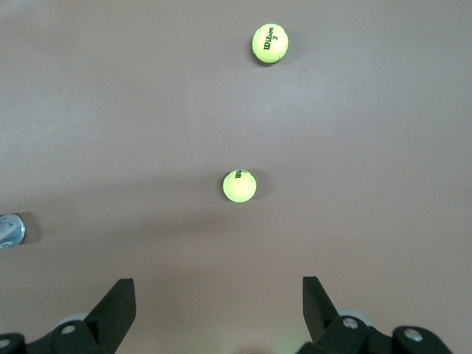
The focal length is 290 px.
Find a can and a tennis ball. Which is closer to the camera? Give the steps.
Can: pixel (12, 225), depth ≈ 63.3 cm
Tennis ball: pixel (269, 40), depth ≈ 51.9 cm
Comparison: 51.9 < 63.3
Answer: tennis ball
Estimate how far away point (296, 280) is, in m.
0.663
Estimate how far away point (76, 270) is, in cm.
67.9
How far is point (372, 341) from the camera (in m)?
0.100
